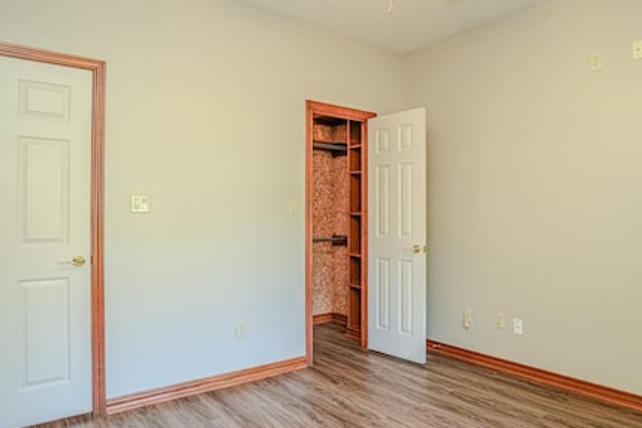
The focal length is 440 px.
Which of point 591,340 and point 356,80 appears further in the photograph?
point 356,80

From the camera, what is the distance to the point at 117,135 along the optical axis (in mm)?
2972

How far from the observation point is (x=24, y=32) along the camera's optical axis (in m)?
2.71

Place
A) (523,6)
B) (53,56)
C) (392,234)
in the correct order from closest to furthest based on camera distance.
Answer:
(53,56)
(523,6)
(392,234)

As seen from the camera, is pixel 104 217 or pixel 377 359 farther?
pixel 377 359

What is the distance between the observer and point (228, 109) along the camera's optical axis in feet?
11.2

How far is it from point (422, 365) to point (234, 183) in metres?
2.19

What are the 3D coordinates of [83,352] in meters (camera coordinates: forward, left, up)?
(2.89, 1.48, -0.87)

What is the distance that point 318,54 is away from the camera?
12.7 feet

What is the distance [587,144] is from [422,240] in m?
1.46

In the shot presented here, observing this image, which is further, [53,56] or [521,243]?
[521,243]

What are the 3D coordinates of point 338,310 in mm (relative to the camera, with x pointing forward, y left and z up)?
(5353, -242, -1186)

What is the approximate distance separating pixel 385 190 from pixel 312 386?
5.97 ft

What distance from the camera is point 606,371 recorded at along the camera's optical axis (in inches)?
113

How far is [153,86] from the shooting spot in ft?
10.2

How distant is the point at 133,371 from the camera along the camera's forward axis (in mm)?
3020

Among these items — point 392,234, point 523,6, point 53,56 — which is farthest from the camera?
point 392,234

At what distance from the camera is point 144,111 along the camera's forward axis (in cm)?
307

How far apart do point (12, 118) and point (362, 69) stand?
277 centimetres

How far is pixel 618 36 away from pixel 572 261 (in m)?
1.60

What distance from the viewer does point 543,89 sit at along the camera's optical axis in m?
3.24

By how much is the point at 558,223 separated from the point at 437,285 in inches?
51.2

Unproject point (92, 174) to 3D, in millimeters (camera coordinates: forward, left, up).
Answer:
(2911, 1441, 253)
